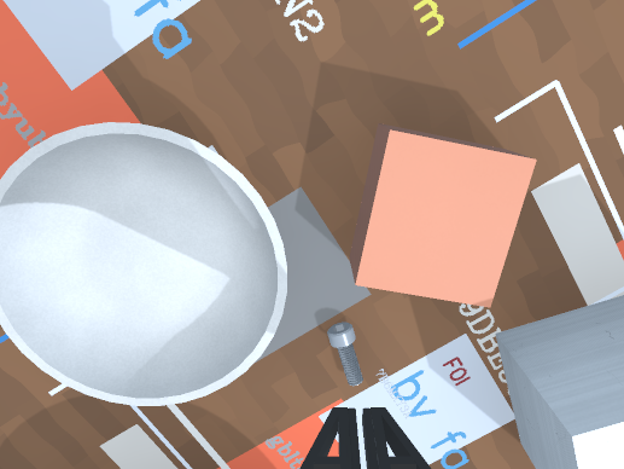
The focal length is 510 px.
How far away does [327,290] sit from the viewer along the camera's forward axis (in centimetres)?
18.2

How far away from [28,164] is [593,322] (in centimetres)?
18.6

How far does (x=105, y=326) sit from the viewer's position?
0.178 metres

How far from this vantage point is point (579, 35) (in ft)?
0.519

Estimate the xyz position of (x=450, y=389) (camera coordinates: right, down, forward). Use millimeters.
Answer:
(54, 60, 193)

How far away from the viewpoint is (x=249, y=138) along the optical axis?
16.7 centimetres

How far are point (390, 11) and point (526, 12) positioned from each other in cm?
4.2

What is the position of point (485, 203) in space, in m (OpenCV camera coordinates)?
(0.051, -0.009, 0.147)

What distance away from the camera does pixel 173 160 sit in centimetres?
15.8

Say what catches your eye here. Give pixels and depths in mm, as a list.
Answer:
- bolt [345, 351]: 180 mm
- block [437, 215]: 148 mm
- bowl [133, 264]: 175 mm

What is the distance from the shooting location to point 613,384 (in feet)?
0.467

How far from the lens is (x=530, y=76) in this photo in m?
0.162

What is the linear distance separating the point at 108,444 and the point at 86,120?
0.122 metres

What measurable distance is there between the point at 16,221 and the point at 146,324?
0.052 metres

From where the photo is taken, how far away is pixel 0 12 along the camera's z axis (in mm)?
157
